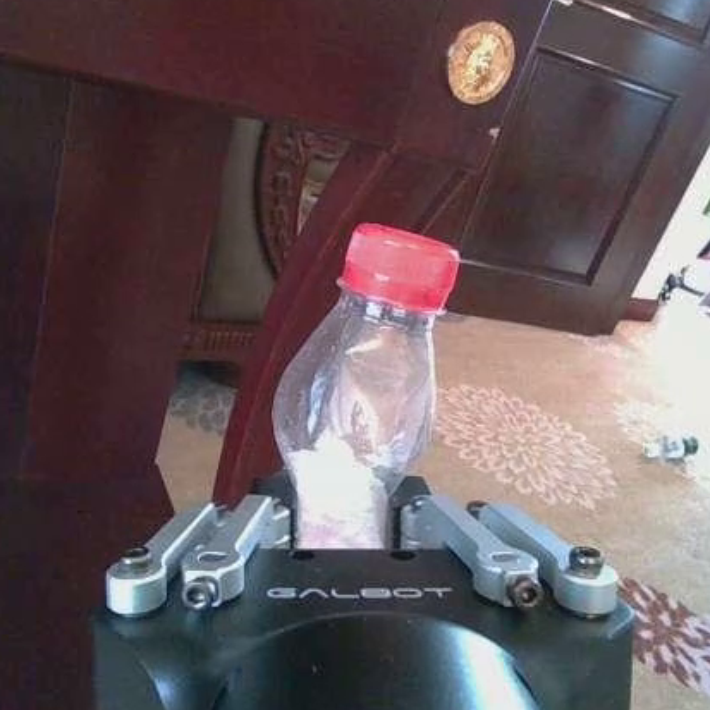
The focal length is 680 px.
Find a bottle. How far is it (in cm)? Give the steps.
Location: (667, 447)
Endpoints: (643, 447), (698, 447)
Span in the image = 698 − 643 = 55 px
Physical span ≈ 13.3 cm
Distance from the camera = focal length × physical span ÷ span in the image = 680 × 13.3 ÷ 55 = 164.4 cm
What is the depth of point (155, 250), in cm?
79.3
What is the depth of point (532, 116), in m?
1.909
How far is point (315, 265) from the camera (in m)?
0.445
